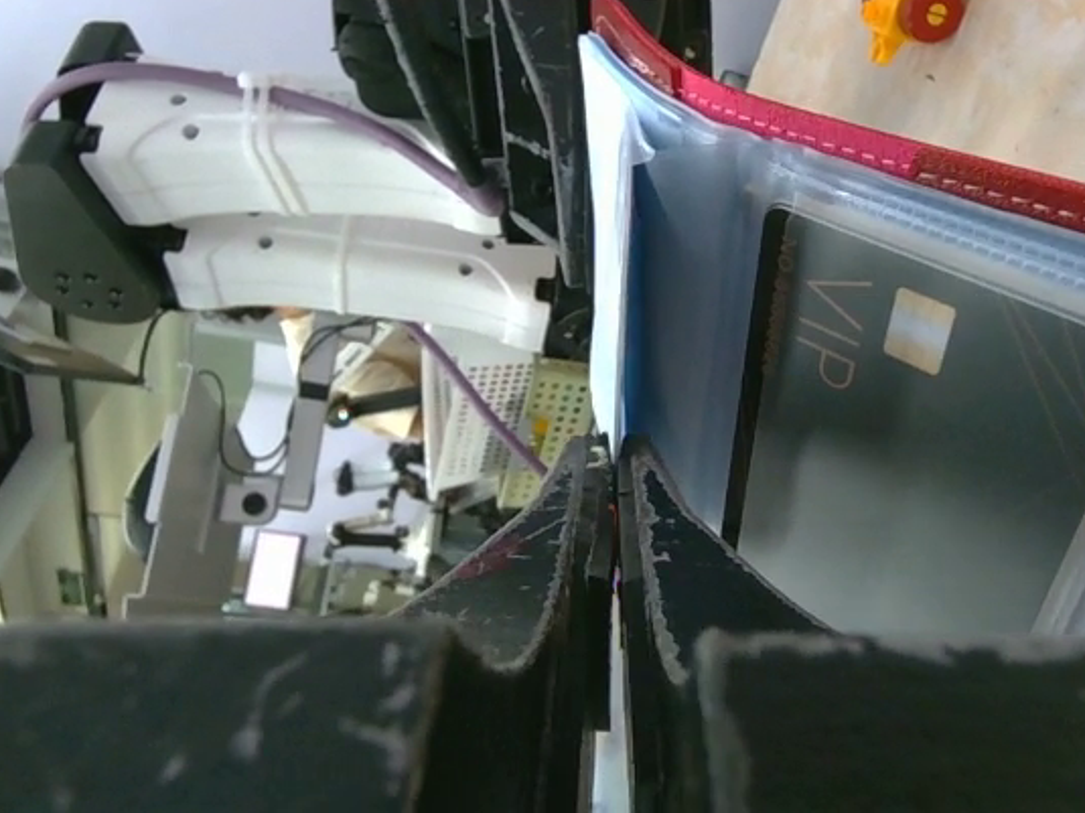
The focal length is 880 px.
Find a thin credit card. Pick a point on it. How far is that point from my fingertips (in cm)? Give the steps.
Where the fingertips would meet: pixel (613, 453), depth ≈ 14.9 cm
Thin credit card: pixel (937, 402), depth ≈ 12.8 cm
Forward = object depth - fingertip depth = 12.8 - 14.9 = -2.1 cm
Right of the fingertips ≈ 4.8 cm
Down from the fingertips ≈ -1.0 cm
Straight-line distance = sqrt(forward^2 + right^2 + down^2) = sqrt((-2.1)^2 + 4.8^2 + (-1.0)^2) = 5.3 cm
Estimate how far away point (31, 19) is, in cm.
67.8
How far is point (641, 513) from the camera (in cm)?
10.3
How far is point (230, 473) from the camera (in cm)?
82.6
